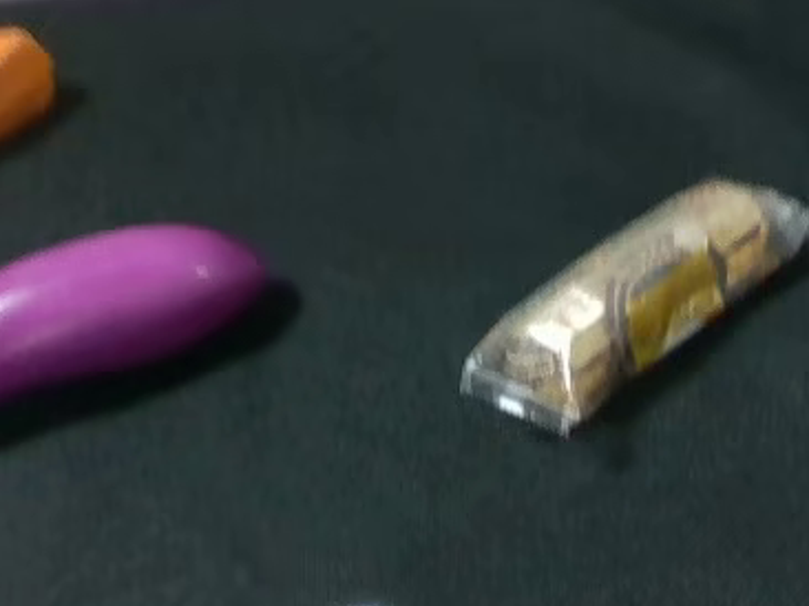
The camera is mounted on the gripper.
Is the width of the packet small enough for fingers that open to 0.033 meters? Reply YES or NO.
NO
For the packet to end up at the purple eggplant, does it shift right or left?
Left
